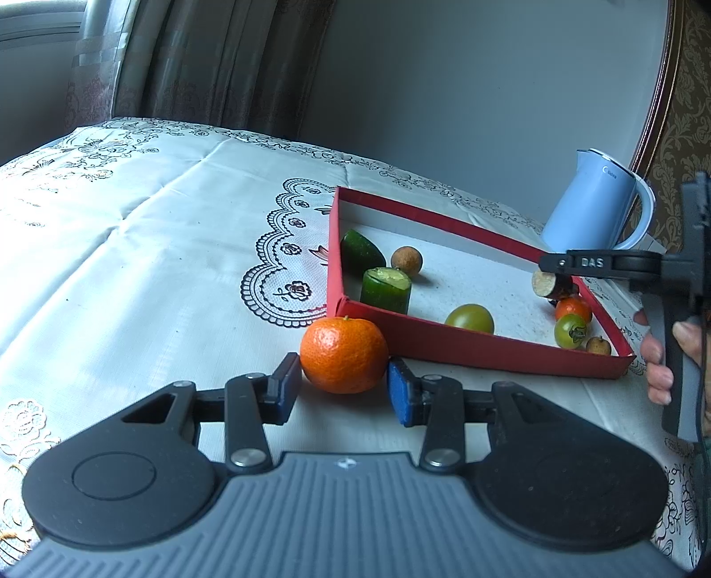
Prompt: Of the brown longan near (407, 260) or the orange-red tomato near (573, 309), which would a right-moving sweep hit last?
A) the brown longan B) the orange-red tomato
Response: B) the orange-red tomato

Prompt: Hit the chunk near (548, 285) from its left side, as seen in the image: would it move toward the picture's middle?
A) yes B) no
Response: B) no

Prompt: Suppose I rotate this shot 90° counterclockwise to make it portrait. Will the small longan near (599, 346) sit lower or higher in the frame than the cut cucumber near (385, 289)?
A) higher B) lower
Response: A) higher

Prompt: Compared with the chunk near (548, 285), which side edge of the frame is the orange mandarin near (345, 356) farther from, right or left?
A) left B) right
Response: B) right

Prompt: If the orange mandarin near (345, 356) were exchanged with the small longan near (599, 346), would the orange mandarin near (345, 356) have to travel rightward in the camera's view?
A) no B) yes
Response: B) yes

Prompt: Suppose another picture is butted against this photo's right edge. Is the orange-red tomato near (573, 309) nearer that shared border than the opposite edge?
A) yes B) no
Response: A) yes

